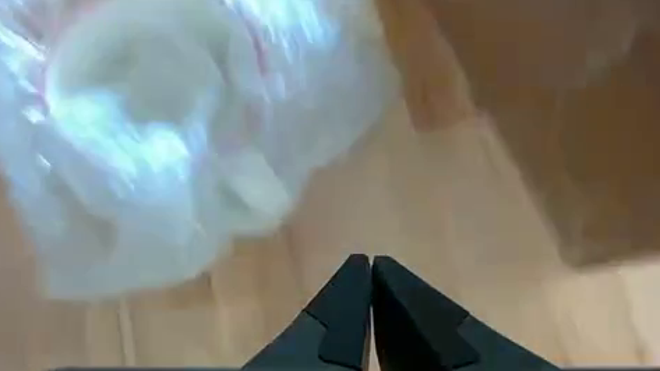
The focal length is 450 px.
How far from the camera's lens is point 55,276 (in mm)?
224

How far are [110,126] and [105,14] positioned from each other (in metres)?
0.07

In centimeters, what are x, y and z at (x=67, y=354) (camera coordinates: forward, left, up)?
(21.4, 12.6, -8.1)

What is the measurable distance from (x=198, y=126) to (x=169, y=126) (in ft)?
0.05

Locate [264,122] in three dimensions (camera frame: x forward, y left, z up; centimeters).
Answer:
(24.9, 3.6, 3.4)

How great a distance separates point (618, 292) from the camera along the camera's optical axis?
23.2 cm

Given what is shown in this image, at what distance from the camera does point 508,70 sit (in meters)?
0.25

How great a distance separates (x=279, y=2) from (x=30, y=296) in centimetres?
20.6

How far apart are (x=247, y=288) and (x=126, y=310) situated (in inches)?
2.35

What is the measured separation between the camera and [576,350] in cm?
22.4

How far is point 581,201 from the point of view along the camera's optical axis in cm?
22.8

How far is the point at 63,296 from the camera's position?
0.726ft

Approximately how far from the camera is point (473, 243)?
0.24 m

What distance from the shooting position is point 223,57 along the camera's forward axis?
0.848 ft

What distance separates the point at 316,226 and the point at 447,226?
7.0cm

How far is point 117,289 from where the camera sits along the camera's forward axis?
223mm

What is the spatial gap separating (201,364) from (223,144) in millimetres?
113

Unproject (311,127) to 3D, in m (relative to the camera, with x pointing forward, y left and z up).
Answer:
(0.250, 0.010, 0.032)
